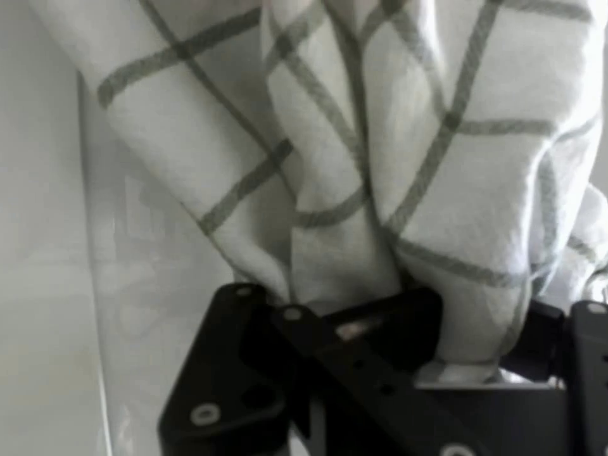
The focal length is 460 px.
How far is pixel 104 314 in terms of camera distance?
149mm

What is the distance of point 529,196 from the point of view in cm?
11.3

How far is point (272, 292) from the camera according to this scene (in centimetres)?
13.4

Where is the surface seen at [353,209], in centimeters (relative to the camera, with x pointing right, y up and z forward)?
(1.3, 0.5, 12.4)

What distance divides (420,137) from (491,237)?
0.03 m

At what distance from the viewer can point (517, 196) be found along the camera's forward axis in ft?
0.37

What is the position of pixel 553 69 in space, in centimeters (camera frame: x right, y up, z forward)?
(6.1, 3.9, 11.0)

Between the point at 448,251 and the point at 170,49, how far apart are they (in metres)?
0.09

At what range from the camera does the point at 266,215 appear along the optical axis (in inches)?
5.27

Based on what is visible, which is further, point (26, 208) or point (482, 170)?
point (26, 208)

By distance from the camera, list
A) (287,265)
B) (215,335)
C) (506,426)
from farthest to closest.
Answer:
(287,265) → (215,335) → (506,426)

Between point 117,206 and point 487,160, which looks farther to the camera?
point 117,206

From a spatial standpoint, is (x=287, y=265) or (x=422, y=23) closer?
(x=422, y=23)

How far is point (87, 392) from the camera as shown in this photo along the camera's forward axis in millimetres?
145

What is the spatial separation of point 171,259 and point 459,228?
9.3 cm

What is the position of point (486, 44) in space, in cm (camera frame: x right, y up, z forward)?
(4.6, 4.6, 11.3)

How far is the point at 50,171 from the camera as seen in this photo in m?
0.15

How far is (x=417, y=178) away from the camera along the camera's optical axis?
12.2cm

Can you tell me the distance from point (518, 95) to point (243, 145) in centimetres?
7.3

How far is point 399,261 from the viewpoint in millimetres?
132

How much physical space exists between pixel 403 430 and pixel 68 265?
0.383 ft

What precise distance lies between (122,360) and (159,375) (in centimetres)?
1.2

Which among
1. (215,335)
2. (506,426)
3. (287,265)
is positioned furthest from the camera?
(287,265)
